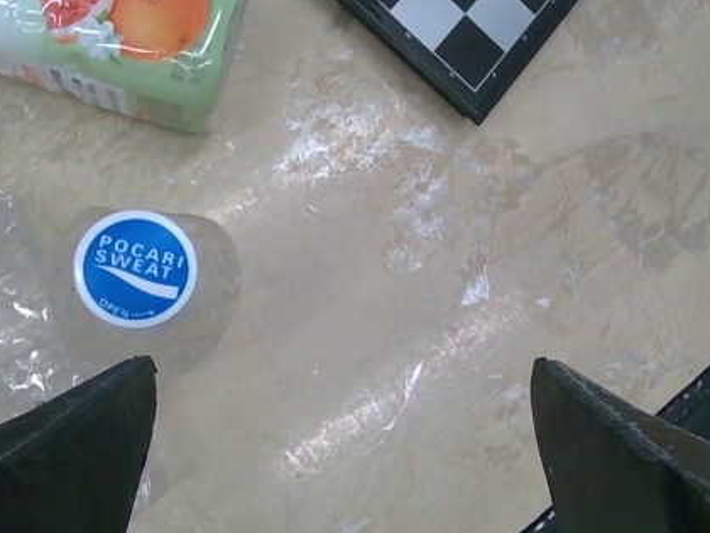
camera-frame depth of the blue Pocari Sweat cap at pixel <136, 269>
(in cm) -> 16.1 cm.
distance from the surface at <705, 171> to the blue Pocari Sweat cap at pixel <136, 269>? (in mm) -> 443 mm.
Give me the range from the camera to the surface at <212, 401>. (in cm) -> 36.8 cm.
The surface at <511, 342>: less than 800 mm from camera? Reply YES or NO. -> YES.
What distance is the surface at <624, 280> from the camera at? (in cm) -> 44.3 cm.
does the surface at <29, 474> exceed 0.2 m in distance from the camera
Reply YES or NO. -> NO.
